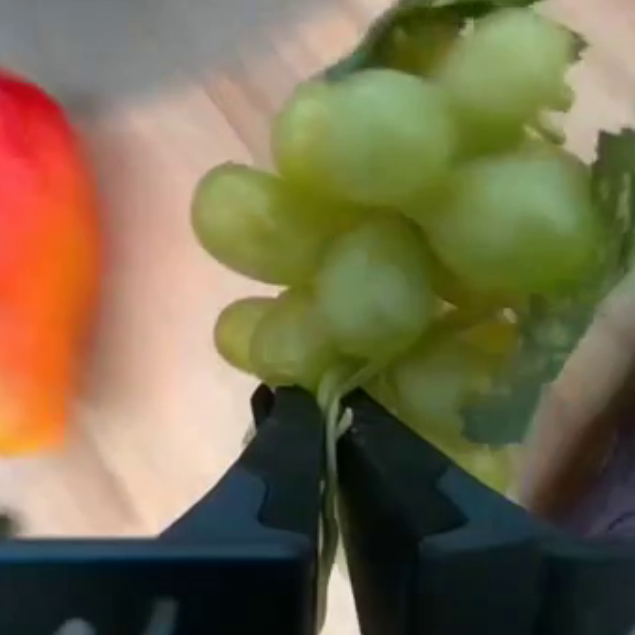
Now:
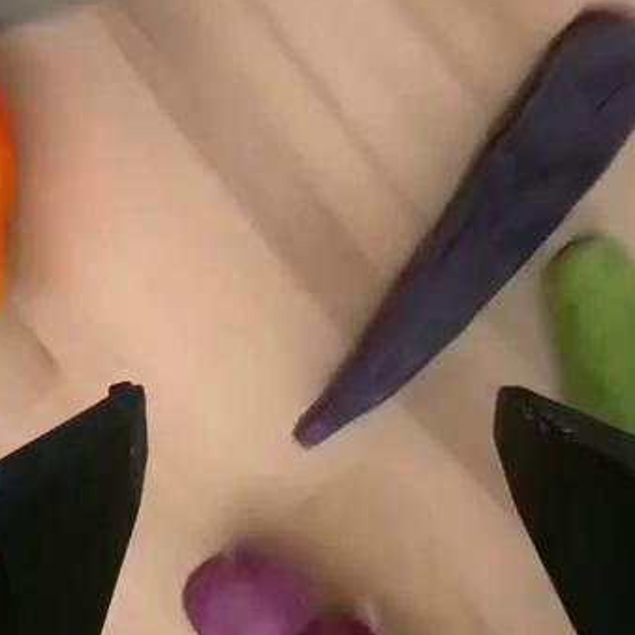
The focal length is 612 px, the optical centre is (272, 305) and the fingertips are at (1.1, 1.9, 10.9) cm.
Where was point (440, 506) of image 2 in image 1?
out of view
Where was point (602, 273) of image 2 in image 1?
out of view
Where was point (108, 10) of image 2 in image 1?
[216, 90]
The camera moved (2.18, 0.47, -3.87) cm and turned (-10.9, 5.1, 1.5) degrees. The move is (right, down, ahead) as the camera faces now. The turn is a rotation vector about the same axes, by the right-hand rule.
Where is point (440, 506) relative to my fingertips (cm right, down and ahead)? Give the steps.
In image 1: out of view, so can't triangulate
Estimated depth ~ 24.1 cm
Right of the camera = (x - centre x) * depth / focal length = (440 - 272) * 24.1 / 612 = 6.6 cm
Down from the camera = (y - centre y) * depth / focal length = (506 - 305) * 24.1 / 612 = 7.9 cm
Offset = (right, down, depth) - fingertips = (6.6, 7.9, 24.1) - (1.1, 1.9, 10.9) = (5.5, 6.0, 13.2) cm
Between the fingers? no
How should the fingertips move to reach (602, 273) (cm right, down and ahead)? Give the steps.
In image 1: out of view, so can't triangulate
Estimated depth ~ 17.9 cm
Right of the camera = (x - centre x) * depth / focal length = (602 - 272) * 17.9 / 612 = 9.7 cm
Down from the camera = (y - centre y) * depth / focal length = (273 - 305) * 17.9 / 612 = -0.9 cm
Offset = (right, down, depth) - fingertips = (9.7, -0.9, 17.9) - (1.1, 1.9, 10.9) = (8.6, -2.8, 7.0) cm
Between the fingers? no
